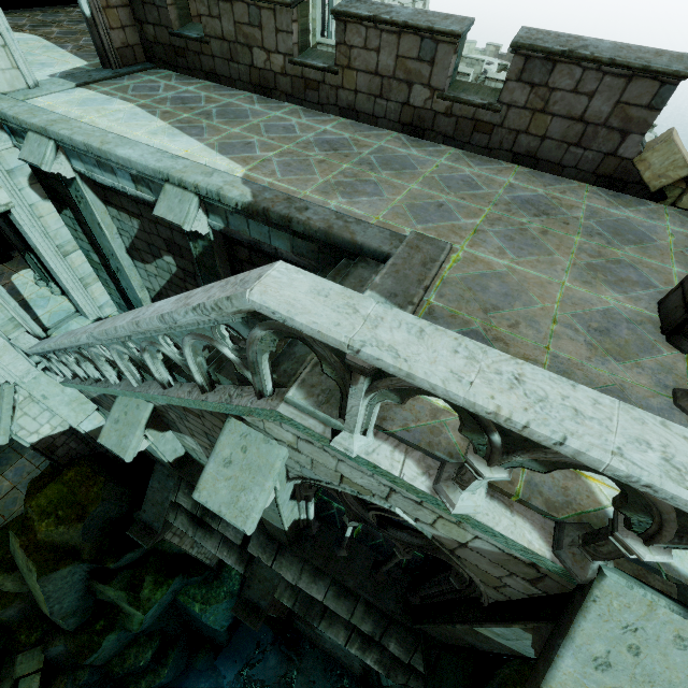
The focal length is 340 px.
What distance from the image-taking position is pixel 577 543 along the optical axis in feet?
7.52

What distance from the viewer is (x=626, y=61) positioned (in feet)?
15.9

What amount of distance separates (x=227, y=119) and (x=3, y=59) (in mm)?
4222

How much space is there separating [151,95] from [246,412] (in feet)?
25.7

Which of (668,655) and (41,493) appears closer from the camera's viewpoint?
(668,655)

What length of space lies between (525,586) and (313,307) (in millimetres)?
2969

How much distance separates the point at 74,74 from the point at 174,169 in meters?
5.45

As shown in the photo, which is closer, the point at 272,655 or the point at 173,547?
the point at 173,547

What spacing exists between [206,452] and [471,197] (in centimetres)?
658

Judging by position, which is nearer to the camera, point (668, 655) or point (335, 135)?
point (668, 655)

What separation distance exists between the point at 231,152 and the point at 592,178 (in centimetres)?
621

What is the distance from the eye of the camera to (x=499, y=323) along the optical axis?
3670 mm

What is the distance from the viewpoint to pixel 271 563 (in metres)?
7.24

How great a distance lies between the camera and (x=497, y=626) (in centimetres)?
334

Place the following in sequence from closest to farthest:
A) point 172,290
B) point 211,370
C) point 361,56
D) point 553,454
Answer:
point 553,454, point 211,370, point 361,56, point 172,290

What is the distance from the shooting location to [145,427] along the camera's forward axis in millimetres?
6180

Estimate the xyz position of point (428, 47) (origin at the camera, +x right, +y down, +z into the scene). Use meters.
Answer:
(1.42, -4.99, 5.80)

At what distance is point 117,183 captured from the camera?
6.11m

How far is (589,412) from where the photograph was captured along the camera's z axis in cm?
157

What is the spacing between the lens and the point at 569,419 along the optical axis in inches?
60.4

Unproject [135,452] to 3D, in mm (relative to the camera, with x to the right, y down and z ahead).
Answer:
(-3824, 1986, 6324)

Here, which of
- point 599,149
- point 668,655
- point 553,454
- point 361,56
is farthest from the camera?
point 361,56

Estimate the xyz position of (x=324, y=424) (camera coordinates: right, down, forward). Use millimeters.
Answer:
(-165, 665, 2855)
